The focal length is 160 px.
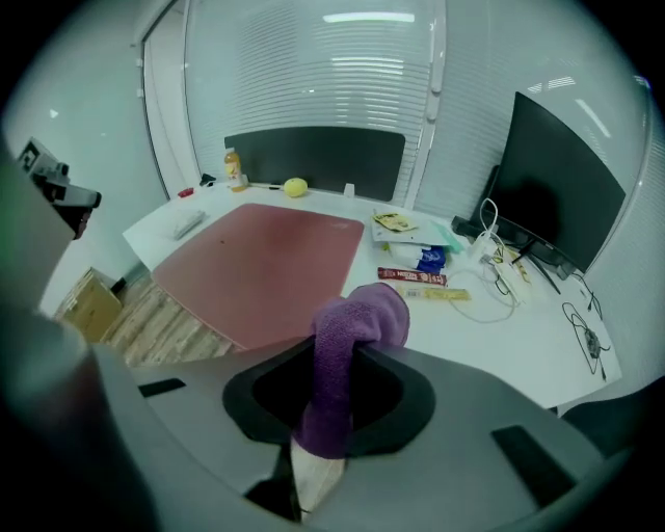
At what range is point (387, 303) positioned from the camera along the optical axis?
107mm

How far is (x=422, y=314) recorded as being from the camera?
0.768 feet

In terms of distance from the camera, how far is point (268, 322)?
213 mm

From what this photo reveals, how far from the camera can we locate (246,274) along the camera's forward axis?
0.27 metres

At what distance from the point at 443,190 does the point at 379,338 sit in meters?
0.59

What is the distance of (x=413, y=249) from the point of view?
0.982 feet

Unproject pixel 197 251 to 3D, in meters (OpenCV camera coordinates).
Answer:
(-0.332, -0.028, 0.313)

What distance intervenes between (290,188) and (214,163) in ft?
2.06

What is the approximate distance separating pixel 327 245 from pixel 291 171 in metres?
0.44

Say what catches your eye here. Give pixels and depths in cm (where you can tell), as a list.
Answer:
- cloth (344, 357): 8.6 cm
- bottle (232, 168): 54.1 cm
- dark monitor (547, 187)

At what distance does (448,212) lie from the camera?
49.5 cm

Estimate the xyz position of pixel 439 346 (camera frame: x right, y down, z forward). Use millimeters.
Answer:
(157, 125, 194)

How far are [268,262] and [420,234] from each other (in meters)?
0.33

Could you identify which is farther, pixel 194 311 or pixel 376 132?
pixel 376 132

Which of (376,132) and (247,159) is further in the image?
(247,159)

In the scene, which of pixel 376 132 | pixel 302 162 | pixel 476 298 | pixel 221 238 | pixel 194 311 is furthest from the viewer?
pixel 302 162

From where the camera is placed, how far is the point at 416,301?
251 millimetres

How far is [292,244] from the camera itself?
13.62 inches
